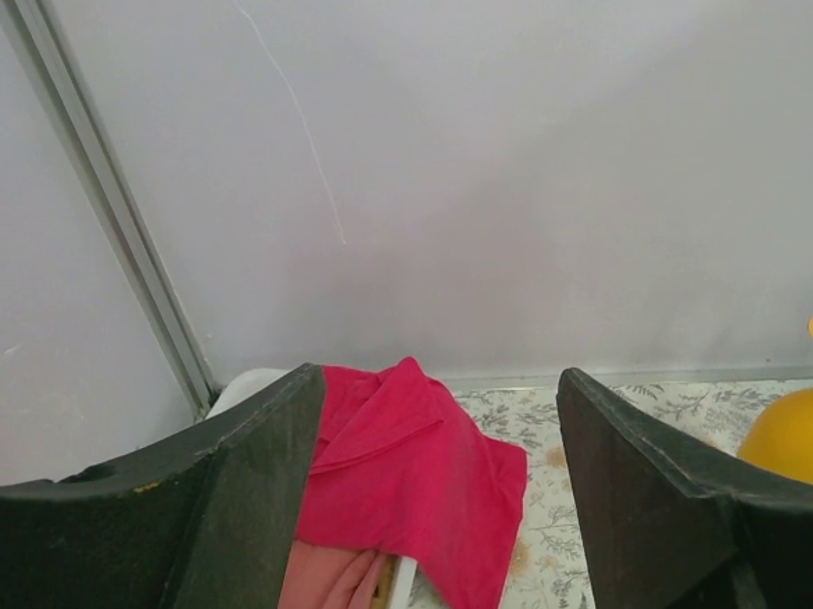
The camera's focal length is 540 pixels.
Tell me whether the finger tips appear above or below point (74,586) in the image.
The finger tips appear above point (74,586) in the image.
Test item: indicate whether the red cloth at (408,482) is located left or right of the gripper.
For the red cloth at (408,482), it's left.
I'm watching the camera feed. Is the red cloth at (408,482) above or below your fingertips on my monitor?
In the shot, the red cloth at (408,482) is below the fingertips.
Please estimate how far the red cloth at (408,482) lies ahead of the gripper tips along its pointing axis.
About 0.125 metres along the axis.
